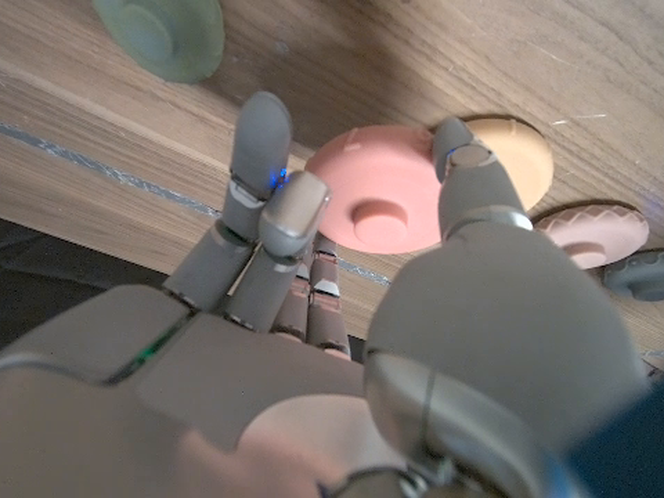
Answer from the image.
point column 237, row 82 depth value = 19.2 centimetres
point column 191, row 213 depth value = 33.0 centimetres
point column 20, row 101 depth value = 23.1 centimetres
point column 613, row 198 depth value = 22.4 centimetres
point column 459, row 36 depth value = 15.5 centimetres
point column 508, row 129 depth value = 17.9 centimetres
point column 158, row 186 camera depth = 29.7 centimetres
